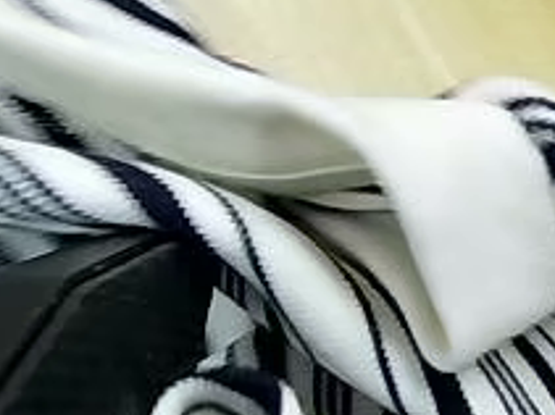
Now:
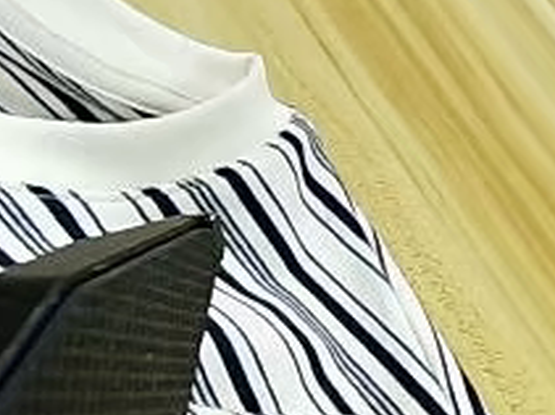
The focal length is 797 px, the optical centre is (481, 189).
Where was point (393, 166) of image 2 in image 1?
out of view
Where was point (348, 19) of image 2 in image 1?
out of view
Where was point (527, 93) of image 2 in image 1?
out of view
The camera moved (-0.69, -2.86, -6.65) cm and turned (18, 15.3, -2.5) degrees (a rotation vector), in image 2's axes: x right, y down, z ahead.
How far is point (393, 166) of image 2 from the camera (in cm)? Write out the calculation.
Match in image 1: out of view, so can't triangulate
Depth ≈ 25.2 cm
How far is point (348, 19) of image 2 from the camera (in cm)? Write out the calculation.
Match in image 1: out of view, so can't triangulate
Depth ≈ 28.5 cm
